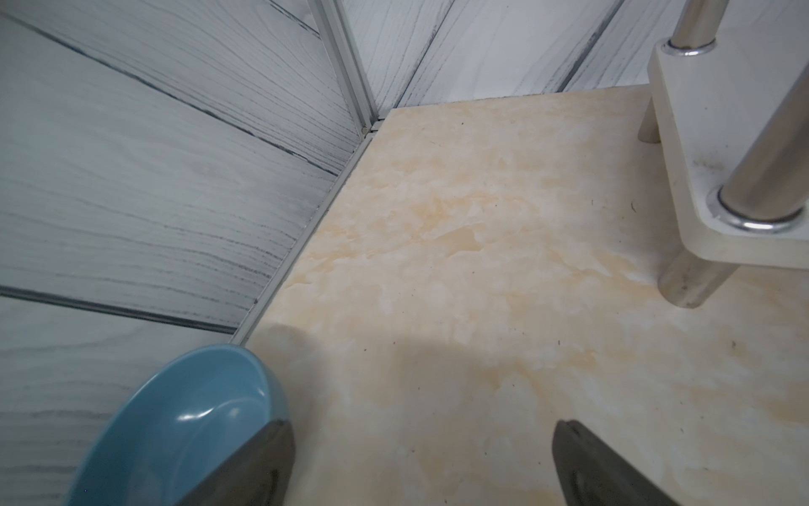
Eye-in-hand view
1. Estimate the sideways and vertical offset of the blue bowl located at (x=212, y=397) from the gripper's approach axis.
You'd move 0.140 meters to the left and 0.075 meters down.
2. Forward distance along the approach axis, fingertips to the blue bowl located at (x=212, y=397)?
0.074 meters from the fingertips.
